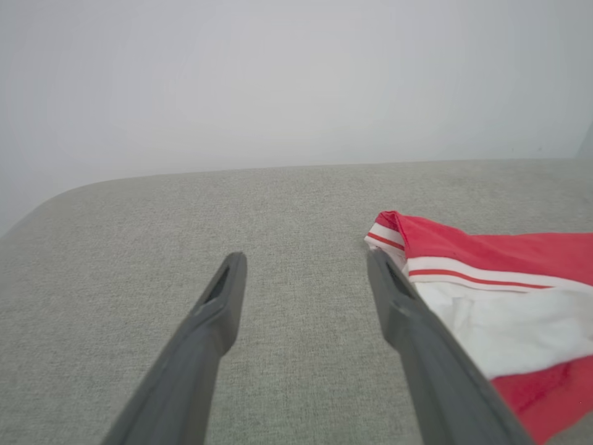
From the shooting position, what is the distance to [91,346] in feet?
0.72

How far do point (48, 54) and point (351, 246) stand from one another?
56.2cm

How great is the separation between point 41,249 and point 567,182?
2.052ft

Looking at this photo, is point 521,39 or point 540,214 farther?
point 521,39

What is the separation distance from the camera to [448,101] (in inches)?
22.67

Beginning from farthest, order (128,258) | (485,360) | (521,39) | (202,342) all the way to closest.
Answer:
(521,39) → (128,258) → (485,360) → (202,342)

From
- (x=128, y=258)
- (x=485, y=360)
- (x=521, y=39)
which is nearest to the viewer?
(x=485, y=360)

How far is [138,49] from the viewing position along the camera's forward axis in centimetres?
48.2

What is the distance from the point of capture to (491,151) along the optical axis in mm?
644

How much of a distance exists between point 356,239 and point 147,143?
463 mm

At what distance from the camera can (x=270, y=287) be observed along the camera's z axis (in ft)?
0.82

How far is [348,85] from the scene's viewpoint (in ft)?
1.78

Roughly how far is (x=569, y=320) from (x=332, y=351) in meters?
0.14

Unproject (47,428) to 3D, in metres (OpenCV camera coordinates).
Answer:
(-0.145, 0.120, 0.178)

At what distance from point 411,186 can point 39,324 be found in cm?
38.7

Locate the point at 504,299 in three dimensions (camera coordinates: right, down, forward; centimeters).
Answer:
(12.6, 4.7, 18.0)

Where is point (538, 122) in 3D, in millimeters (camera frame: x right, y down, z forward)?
(520, -215, 619)

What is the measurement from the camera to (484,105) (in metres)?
0.59

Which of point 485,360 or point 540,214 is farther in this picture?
point 540,214

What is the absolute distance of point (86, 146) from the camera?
1.842ft

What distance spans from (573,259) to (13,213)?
88.2 cm

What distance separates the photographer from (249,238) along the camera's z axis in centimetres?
30.3
